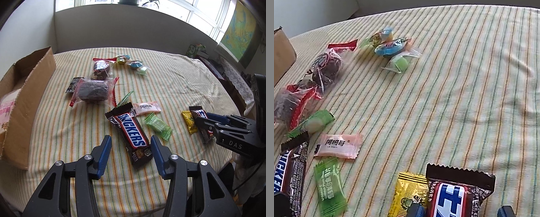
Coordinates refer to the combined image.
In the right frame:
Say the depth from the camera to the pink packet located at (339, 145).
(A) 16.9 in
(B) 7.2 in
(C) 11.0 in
B

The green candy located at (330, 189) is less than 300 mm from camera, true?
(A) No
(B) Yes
B

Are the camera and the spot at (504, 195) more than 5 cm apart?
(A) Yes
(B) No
A

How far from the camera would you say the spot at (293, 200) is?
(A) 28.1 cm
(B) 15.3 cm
B

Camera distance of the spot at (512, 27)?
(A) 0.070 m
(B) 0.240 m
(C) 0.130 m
B

